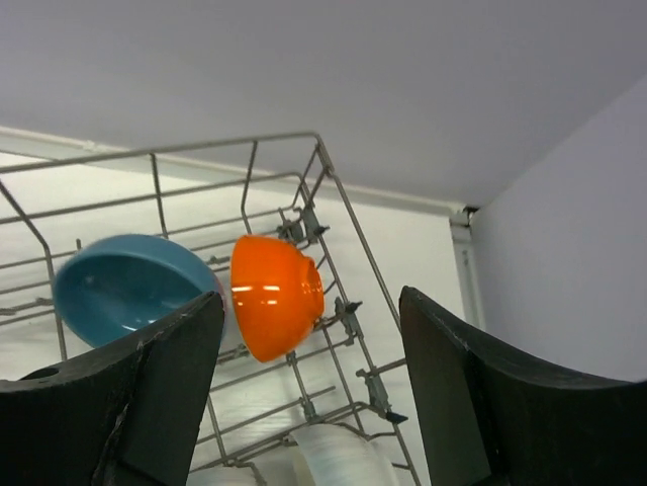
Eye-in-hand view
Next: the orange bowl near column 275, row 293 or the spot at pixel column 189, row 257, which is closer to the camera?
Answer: Pretty sure it's the spot at pixel column 189, row 257.
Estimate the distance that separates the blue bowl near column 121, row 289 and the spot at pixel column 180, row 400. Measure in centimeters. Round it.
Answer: About 22 cm.
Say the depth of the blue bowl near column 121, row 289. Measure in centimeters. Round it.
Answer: About 29 cm.
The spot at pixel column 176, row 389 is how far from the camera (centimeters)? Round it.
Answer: Approximately 10 cm.
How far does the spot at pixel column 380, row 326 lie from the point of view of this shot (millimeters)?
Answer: Its depth is about 490 mm.
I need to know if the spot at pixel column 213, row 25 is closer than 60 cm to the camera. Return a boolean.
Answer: True
